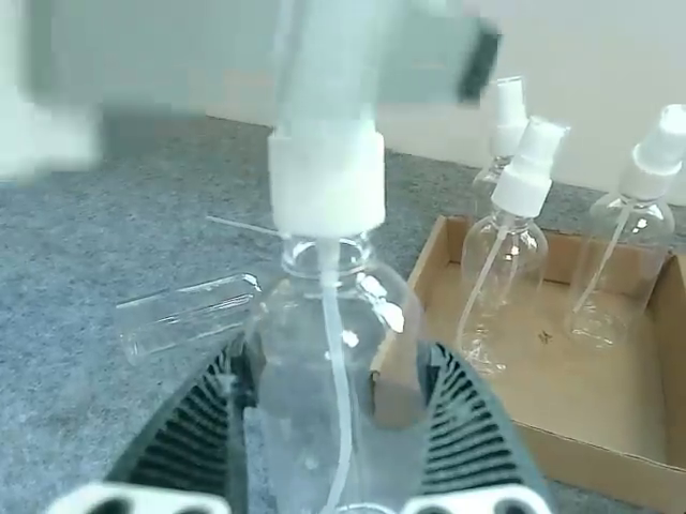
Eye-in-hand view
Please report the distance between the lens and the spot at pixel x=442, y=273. 35.1 cm
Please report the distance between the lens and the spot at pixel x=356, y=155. 8.7 cm
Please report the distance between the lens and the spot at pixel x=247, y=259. 38.0 cm
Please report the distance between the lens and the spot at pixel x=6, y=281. 37.4 cm
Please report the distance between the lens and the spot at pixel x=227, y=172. 49.4 cm
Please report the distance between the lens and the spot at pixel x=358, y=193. 9.0 cm
